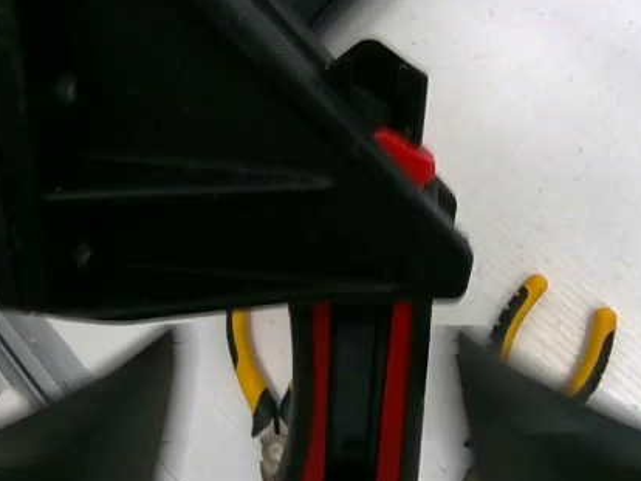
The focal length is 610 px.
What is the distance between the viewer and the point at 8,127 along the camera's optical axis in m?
0.086

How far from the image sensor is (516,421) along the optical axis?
0.116 metres

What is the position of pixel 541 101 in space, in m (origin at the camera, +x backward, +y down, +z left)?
(-0.348, -0.080, -0.126)

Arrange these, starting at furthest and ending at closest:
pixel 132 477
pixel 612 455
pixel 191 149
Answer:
pixel 132 477 > pixel 191 149 > pixel 612 455

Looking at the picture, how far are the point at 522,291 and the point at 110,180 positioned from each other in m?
0.262

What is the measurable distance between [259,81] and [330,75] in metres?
0.020

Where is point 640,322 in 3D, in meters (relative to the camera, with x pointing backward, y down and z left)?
(-0.313, 0.042, -0.166)

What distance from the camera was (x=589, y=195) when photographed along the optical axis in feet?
1.088

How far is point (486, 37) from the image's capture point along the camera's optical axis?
0.363 metres

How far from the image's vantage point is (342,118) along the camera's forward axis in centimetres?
10.2

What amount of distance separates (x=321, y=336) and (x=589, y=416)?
0.054 metres

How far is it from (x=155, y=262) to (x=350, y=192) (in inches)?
1.46

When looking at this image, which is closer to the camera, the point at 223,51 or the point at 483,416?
the point at 223,51

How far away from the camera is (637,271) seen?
31.8cm

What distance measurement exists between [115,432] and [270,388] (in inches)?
9.26

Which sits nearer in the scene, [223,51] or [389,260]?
[223,51]

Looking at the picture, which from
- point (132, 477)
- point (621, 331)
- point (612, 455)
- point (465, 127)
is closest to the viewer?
point (612, 455)

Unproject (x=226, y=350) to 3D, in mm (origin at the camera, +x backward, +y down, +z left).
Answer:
(-358, 65, 55)

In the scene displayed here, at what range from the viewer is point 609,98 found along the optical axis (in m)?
0.340

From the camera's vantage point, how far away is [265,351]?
1.156 ft

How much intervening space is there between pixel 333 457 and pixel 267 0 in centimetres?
9.8

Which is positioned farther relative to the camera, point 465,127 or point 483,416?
point 465,127

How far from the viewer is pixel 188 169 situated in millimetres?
102
